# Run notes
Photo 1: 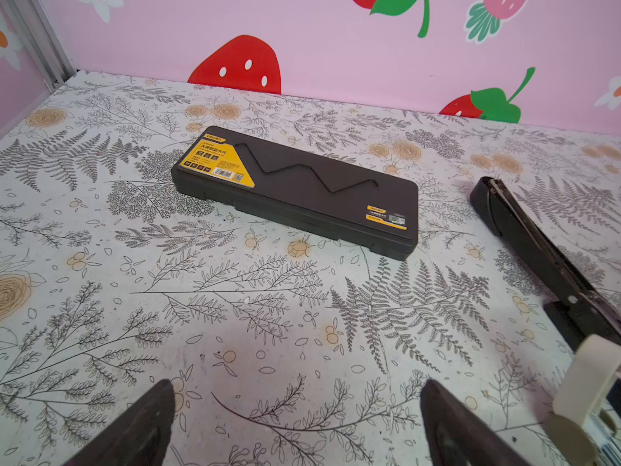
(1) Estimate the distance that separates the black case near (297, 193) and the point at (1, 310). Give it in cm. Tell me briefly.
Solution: Looks like 24.4 centimeters.
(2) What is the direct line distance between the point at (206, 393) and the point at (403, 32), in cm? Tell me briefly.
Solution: Estimated: 49.4 centimeters.
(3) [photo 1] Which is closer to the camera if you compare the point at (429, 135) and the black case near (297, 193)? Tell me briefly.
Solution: The black case near (297, 193), by the look of it.
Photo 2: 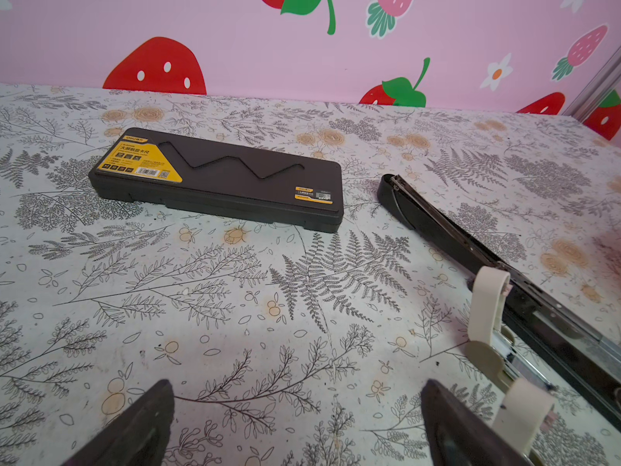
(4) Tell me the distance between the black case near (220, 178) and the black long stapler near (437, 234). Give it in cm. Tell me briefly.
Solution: My estimate is 23.1 centimeters.
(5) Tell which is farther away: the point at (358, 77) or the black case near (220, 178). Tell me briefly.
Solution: The point at (358, 77), it's more distant.
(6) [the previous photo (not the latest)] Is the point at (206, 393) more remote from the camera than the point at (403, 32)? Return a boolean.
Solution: False
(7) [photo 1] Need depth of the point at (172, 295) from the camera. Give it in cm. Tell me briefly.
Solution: I'd say 20.4 centimeters.
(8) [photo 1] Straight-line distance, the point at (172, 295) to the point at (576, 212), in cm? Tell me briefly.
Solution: Roughly 46.9 centimeters.
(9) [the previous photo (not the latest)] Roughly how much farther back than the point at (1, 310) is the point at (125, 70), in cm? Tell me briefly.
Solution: About 24.9 centimeters.
